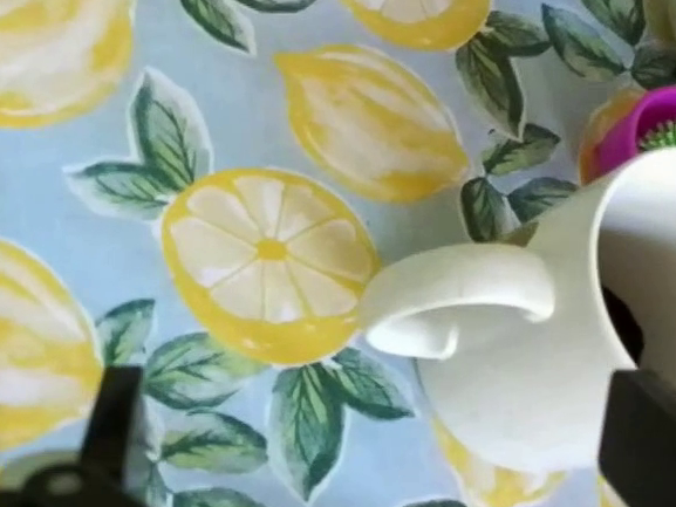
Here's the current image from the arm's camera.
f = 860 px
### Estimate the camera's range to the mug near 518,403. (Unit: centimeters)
~26.9 centimeters

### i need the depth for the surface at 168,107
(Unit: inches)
~12.1 inches

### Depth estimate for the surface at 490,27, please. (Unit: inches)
~15.0 inches

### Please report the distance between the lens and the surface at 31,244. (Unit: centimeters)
~27.0 centimeters

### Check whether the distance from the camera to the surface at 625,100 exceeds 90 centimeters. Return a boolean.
False

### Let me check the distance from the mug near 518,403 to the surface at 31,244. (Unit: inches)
~6.4 inches

